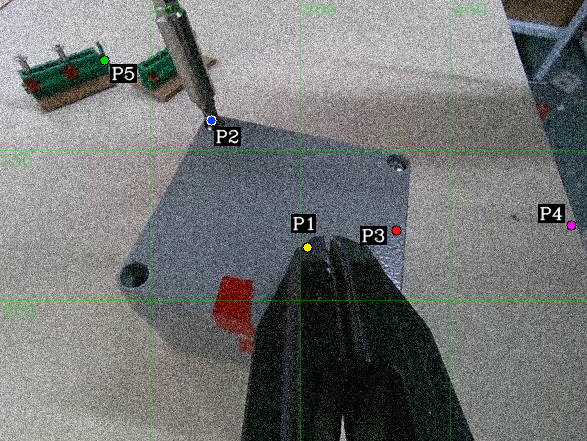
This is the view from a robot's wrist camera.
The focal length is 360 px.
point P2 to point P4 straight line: 19.7 centimeters
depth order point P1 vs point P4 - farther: Point P4
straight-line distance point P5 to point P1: 20.2 centimeters
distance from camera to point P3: 11.1 centimeters
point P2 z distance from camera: 12.1 centimeters
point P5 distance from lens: 21.8 centimeters
